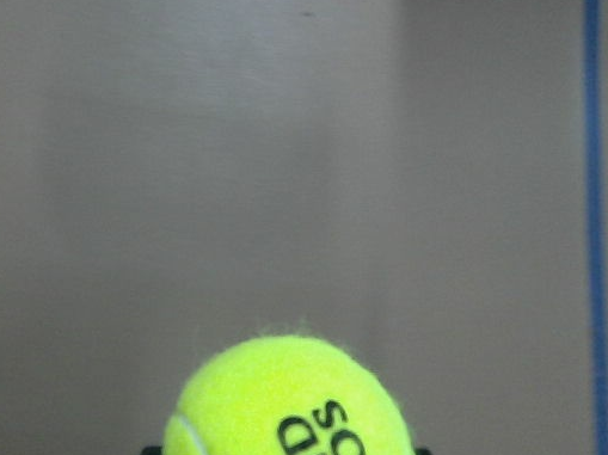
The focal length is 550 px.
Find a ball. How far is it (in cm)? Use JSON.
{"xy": [278, 398], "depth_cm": 13.4}
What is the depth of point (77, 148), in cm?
28.3
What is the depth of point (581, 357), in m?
0.294
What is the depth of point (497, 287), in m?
0.296
